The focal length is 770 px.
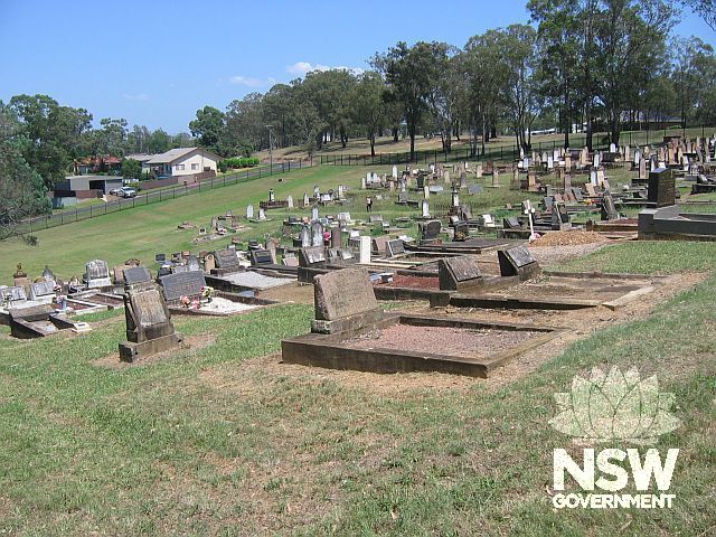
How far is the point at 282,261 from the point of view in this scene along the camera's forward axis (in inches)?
1001

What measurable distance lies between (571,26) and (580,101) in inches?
215

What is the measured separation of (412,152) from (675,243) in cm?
5529

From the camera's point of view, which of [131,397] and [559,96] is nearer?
[131,397]

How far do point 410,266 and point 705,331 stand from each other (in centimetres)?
1205

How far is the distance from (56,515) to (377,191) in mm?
41991

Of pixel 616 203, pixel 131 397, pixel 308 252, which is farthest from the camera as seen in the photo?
pixel 616 203

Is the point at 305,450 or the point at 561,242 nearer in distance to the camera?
the point at 305,450

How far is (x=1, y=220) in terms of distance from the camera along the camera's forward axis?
43.8m

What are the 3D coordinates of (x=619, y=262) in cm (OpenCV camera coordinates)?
(534, -13, 1577)

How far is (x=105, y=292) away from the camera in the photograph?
79.8 ft

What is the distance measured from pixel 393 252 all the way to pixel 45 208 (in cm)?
3182

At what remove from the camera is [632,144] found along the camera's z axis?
59.9 meters

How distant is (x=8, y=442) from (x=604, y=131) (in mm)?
73489

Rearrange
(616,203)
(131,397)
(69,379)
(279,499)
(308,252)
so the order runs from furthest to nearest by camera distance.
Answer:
(616,203), (308,252), (69,379), (131,397), (279,499)

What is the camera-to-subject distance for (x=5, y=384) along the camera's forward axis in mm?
12305

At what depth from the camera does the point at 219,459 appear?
24.3ft

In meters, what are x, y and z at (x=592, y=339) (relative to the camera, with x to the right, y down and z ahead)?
(2.71, 0.82, 8.91)

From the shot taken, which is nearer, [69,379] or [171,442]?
[171,442]

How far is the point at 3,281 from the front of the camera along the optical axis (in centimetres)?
3381

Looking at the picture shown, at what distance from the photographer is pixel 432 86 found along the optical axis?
229ft

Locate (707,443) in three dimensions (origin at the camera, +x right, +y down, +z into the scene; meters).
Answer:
(2.45, 1.23, 5.40)

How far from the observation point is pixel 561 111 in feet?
197
